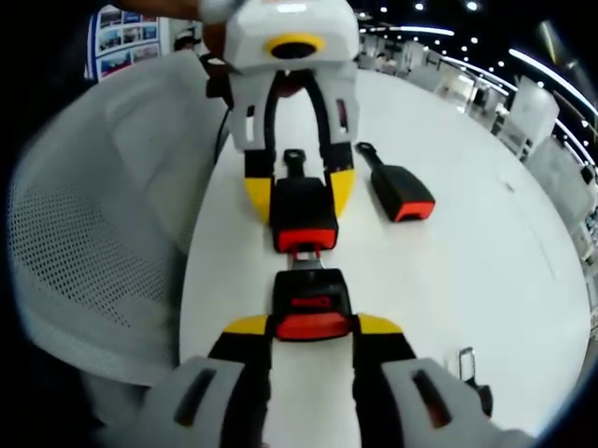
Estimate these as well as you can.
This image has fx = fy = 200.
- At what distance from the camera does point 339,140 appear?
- It's roughly 138 mm from the lens.
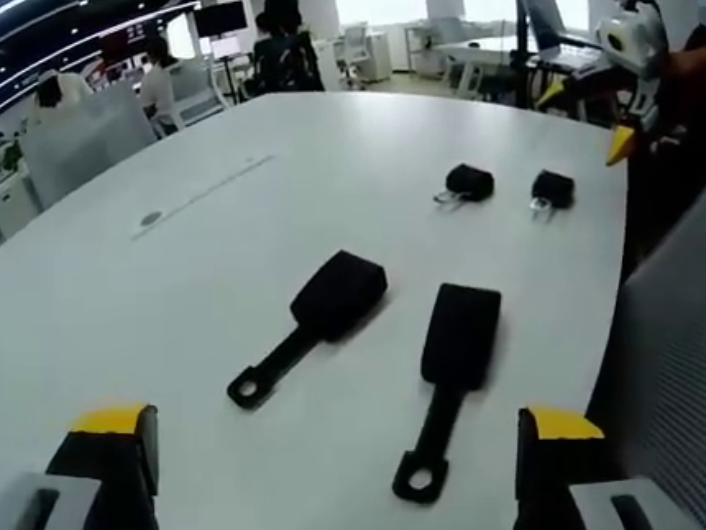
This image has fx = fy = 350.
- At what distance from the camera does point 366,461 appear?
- It's roughly 198 mm from the lens.
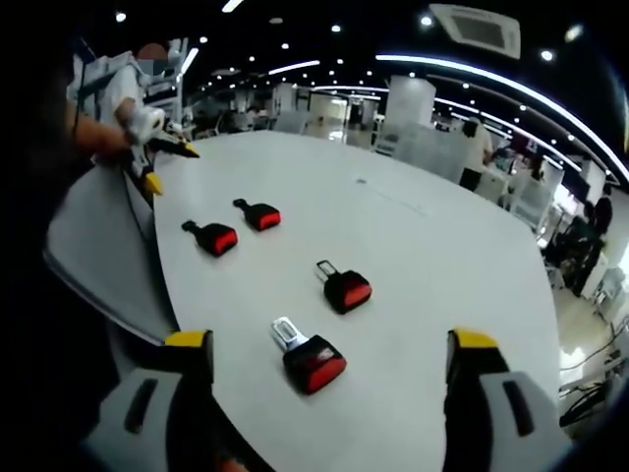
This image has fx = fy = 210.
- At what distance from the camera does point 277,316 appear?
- It's roughly 240 mm from the lens.
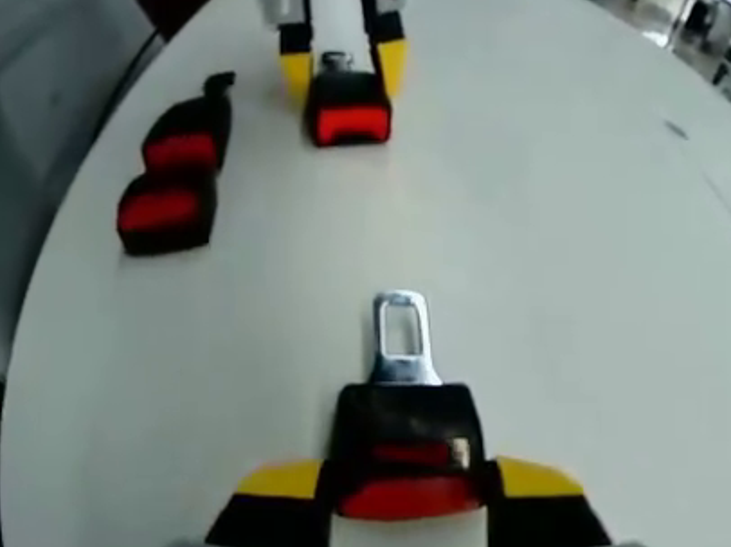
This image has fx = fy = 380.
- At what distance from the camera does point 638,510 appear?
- It's roughly 112 mm from the lens.
